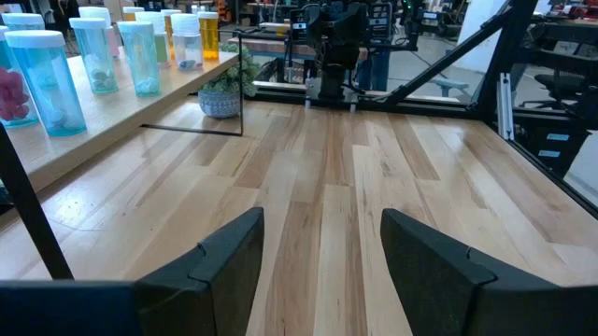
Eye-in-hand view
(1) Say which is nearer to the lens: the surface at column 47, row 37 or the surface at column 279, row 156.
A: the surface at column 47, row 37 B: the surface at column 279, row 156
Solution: A
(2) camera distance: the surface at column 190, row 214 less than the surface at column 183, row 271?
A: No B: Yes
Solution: A
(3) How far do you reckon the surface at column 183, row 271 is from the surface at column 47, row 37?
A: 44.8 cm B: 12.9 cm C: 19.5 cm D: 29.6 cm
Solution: C
